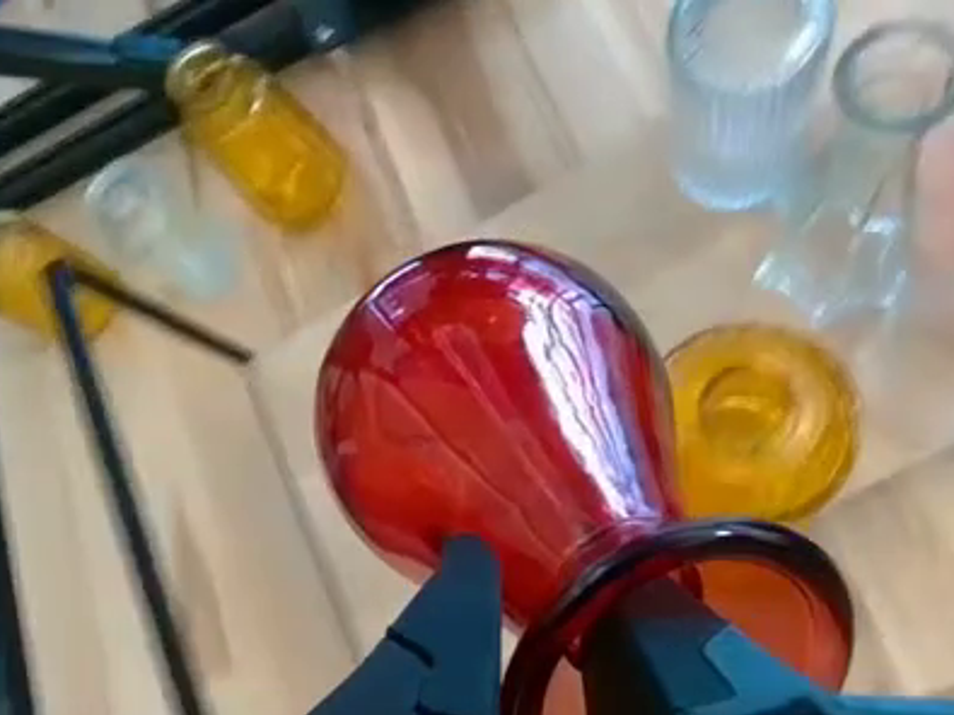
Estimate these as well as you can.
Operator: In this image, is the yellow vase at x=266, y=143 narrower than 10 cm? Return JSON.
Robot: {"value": true}
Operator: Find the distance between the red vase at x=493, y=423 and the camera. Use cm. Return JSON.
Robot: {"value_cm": 11.8}
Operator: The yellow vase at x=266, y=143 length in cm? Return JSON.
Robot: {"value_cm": 11.3}
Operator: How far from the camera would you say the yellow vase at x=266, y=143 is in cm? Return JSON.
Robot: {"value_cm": 42.4}
